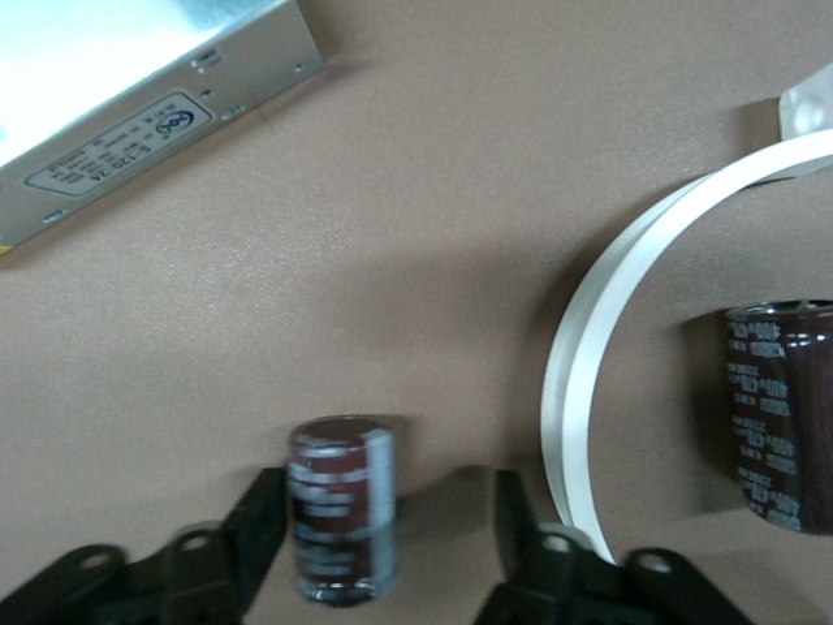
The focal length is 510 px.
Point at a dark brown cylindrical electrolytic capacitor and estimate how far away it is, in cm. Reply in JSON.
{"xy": [342, 488], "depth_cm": 13.4}
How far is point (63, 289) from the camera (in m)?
0.158
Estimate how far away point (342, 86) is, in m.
0.153
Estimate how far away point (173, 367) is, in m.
0.160
